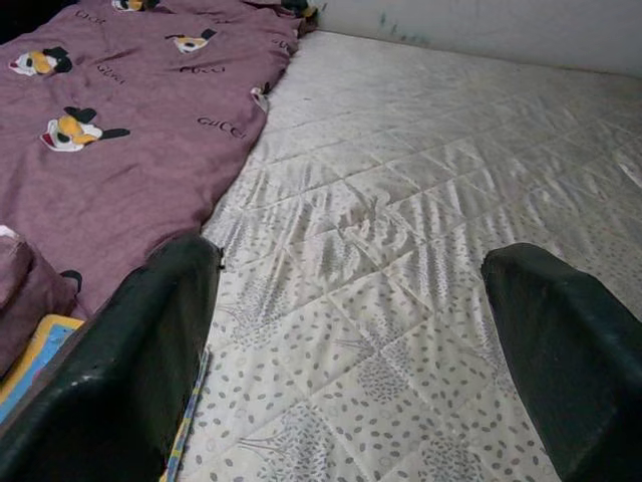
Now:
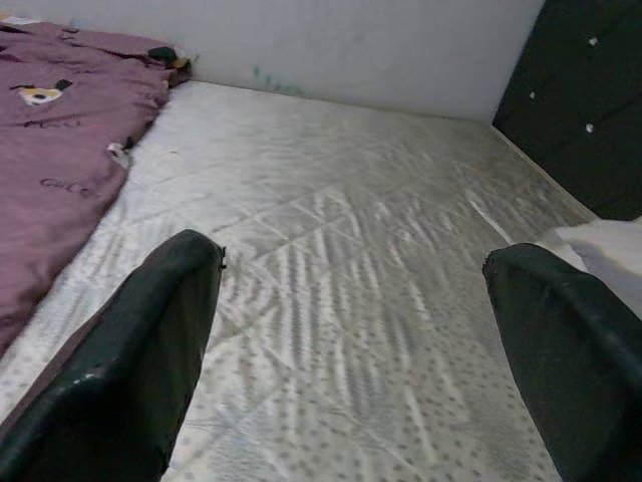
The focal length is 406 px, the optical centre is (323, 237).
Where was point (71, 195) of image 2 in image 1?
[223, 133]
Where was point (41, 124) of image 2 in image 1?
[193, 69]
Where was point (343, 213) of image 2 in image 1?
[476, 167]
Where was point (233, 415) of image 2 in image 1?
[376, 341]
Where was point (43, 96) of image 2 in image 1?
[192, 45]
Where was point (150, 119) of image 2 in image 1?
[284, 67]
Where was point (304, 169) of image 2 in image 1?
[433, 121]
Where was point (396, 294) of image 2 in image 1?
hidden
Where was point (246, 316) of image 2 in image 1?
[383, 256]
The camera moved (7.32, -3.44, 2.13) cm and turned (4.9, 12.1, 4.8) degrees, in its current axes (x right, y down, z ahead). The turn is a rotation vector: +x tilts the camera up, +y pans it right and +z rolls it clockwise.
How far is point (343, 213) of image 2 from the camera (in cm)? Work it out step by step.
Same point in image 1: (476, 167)
Lens distortion: small
Without the rotation = (476, 167) rotated by (-4.9, -12.1, -4.8) degrees = (378, 197)
Parallax in x = 378 − 343 = 35 px
Pixels from centre = 378 − 323 = 55 px
Depth = (focal length × move right − pixels from centre × move ahead) / parallax = (406 × 7.32 − 55 × 2.13) / 35 = (2971.92 − 117.15) / 35 = 2854.77 / 35 = 81.6 cm
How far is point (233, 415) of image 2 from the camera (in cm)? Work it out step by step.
Same point in image 1: (376, 341)
Lens distortion: small
Without the rotation = (376, 341) rotated by (-4.9, -12.1, -4.8) degrees = (300, 377)
Parallax in x = 300 − 233 = 67 px
Pixels from centre = 300 − 323 = -23 px
Depth = (focal length × move right − pixels from centre × move ahead) / parallax = (406 × 7.32 − (-23) × 2.13) / 67 = (2971.92 − (-48.99)) / 67 = 3020.91 / 67 = 45.1 cm
